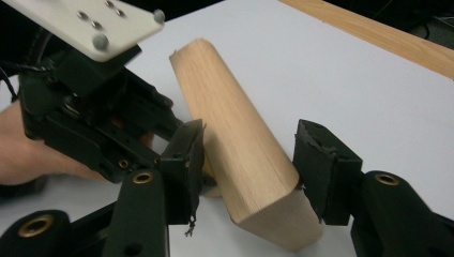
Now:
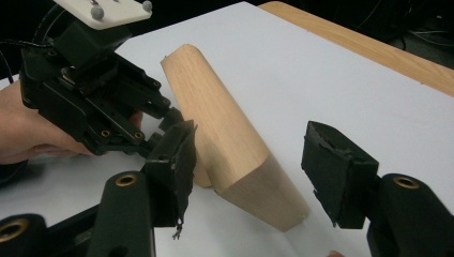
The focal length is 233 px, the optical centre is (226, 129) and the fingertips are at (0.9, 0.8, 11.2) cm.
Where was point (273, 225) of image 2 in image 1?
[285, 247]
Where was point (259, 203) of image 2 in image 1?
[276, 229]
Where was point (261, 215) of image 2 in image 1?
[276, 241]
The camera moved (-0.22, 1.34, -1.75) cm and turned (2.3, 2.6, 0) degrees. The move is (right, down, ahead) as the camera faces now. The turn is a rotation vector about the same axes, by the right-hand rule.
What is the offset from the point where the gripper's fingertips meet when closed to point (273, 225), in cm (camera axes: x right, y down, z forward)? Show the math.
Same point in image 1: (285, 247)
Lens distortion: small
Without the rotation = (285, 247) rotated by (-2.3, -2.6, 0) degrees = (275, 258)
Disparity in y = 258 - 225 = 33 px
Pixels from centre = 258 - 129 = 129 px
Depth = (focal length × move down - pixels from centre × move ahead) / disparity = (233 × 1.34 - 129 × (-1.75)) / 33 = (312.22 - (-225.75)) / 33 = 537.97 / 33 = 16.3 cm
Right of the camera = (x - centre x) × depth / focal length = (273 - 226) × 16.3 / 233 = 3.3 cm
Down from the camera = (y - centre y) × depth / focal length = (225 - 129) × 16.3 / 233 = 6.7 cm
From the fingertips = (right, down, depth) - fingertips = (3.3, 6.7, 16.3) - (0.9, 0.8, 11.2) = (2.4, 5.9, 5.1) cm
If I closed now, would that point be between the fingertips? no
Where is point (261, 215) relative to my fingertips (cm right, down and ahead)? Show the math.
Same point in image 1: (276, 241)
Lens distortion: small
Without the rotation = (276, 241) rotated by (-2.3, -2.6, 0) degrees = (266, 252)
Disparity in y = 252 - 215 = 37 px
Pixels from centre = 252 - 129 = 123 px
Depth = (focal length × move down - pixels from centre × move ahead) / disparity = (233 × 1.34 - 123 × (-1.75)) / 37 = (312.22 - (-215.25)) / 37 = 527.47 / 37 = 14.3 cm
Right of the camera = (x - centre x) × depth / focal length = (261 - 226) × 14.3 / 233 = 2.1 cm
Down from the camera = (y - centre y) × depth / focal length = (215 - 129) × 14.3 / 233 = 5.3 cm
From the fingertips = (right, down, depth) - fingertips = (2.1, 5.3, 14.3) - (0.9, 0.8, 11.2) = (1.2, 4.5, 3.1) cm
If I closed now, would that point be between the fingertips? no
